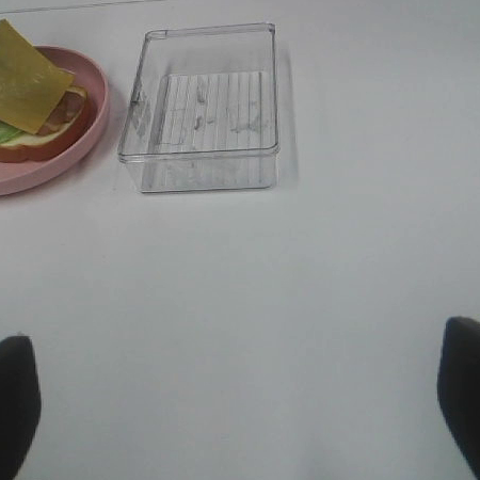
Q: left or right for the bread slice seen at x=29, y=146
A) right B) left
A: B)
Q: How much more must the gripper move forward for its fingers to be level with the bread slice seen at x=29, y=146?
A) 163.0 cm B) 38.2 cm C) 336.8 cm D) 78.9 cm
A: B)
